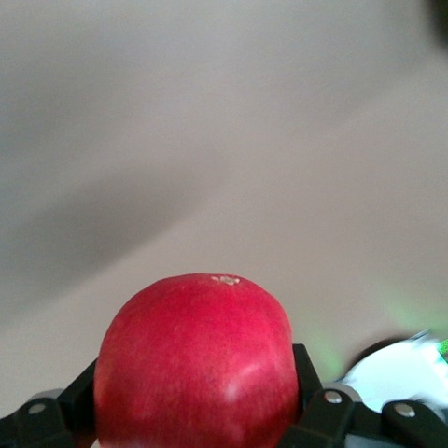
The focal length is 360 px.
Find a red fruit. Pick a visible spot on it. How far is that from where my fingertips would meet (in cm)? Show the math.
Where the fingertips would meet: at (203, 356), depth ≈ 16.4 cm
Red fruit: at (194, 372), depth ≈ 10.4 cm
Ahead = object depth - fingertip depth = 10.4 - 16.4 = -6.0 cm
Right of the fingertips ≈ 0.1 cm
Down from the fingertips ≈ -1.7 cm
Straight-line distance = sqrt(ahead^2 + right^2 + down^2) = sqrt((-6.0)^2 + 0.1^2 + (-1.7)^2) = 6.2 cm
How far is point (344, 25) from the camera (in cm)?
28.0
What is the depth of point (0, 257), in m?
0.31
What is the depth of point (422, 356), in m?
0.58
